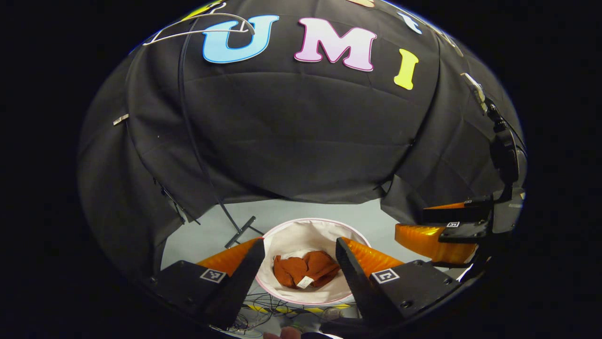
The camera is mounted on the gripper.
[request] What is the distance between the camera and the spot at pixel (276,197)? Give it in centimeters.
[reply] Approximately 108.9 cm.
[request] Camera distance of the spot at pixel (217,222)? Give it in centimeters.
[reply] The camera is 95.9 cm from the spot at pixel (217,222).
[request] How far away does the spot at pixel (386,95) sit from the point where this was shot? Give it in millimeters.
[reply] The spot at pixel (386,95) sits about 567 mm away.
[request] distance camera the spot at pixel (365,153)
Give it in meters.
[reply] Depth: 0.815 m.
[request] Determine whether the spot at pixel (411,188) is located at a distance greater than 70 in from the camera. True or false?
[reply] False.
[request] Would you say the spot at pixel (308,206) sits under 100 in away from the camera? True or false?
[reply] True.
